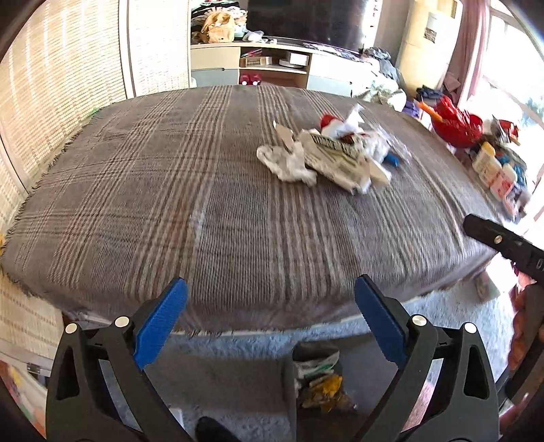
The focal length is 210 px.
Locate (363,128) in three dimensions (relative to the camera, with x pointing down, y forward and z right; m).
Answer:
(-0.186, 0.372, 0.187)

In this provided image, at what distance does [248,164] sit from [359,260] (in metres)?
0.165

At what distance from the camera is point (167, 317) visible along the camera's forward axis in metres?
0.083

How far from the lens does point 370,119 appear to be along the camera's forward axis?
1.374 feet

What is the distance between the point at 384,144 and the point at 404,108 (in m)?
1.544

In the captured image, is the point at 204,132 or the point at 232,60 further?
the point at 232,60

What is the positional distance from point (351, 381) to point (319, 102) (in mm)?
675

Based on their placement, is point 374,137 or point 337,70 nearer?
point 374,137

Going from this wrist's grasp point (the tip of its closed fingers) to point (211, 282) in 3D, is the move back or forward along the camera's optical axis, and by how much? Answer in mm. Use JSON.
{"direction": "forward", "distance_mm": 22}

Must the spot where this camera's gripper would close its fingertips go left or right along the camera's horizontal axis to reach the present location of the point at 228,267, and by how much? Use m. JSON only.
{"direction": "left", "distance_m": 0.035}

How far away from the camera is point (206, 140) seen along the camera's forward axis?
0.276 meters

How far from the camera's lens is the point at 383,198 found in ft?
0.780

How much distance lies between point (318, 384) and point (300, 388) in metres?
0.044

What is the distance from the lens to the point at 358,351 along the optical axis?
38.0 cm

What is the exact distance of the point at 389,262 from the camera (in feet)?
0.582

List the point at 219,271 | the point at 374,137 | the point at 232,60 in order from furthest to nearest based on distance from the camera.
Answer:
the point at 232,60, the point at 374,137, the point at 219,271

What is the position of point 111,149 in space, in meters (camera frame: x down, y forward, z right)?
(-0.114, 0.255, -0.265)

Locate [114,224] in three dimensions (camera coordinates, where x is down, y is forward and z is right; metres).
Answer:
(0.006, 0.172, -0.163)

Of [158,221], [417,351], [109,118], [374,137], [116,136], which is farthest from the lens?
[109,118]

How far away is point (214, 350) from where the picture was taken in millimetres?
421

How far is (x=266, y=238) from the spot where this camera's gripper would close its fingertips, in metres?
0.056

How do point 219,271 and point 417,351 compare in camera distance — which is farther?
point 219,271

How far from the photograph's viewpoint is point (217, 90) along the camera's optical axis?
0.440m

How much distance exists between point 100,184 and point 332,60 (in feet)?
5.240

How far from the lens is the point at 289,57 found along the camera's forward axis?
119.5cm

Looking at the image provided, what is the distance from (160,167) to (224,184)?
0.309ft

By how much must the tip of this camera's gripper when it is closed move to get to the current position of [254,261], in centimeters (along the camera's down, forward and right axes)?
(-0.1, 3.7, -1.4)
